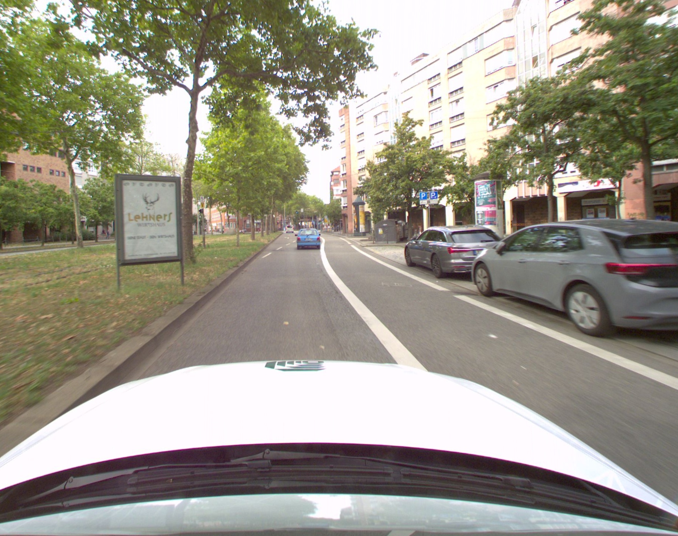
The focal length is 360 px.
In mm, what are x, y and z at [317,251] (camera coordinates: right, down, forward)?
(-1362, -951, 21141)

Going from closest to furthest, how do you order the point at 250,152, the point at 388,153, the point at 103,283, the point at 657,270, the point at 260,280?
the point at 657,270 < the point at 103,283 < the point at 260,280 < the point at 250,152 < the point at 388,153

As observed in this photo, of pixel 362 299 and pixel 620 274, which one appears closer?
pixel 620 274

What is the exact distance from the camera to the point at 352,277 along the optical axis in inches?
428

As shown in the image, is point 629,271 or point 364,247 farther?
point 364,247

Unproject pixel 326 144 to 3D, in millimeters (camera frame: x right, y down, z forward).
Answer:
(-554, -4914, 14078)

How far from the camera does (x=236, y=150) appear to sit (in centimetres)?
1969

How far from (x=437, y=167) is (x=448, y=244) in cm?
1700

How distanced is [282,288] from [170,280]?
2.83 meters

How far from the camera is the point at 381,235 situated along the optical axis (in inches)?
1103

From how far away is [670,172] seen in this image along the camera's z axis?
25576mm

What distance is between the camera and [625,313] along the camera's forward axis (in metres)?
5.03

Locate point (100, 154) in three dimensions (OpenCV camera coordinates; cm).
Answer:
(-1828, -847, 2461)

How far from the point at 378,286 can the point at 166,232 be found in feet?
17.3

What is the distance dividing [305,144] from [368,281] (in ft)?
25.4

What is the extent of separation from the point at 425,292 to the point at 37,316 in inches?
289

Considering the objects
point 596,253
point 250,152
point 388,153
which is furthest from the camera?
point 388,153

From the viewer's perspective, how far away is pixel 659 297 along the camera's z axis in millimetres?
4982

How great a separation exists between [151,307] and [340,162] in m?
57.5

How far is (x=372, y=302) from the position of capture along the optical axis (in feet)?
24.1

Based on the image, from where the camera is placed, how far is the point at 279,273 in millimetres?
11688

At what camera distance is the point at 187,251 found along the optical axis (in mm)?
11649

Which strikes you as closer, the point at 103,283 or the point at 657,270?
the point at 657,270
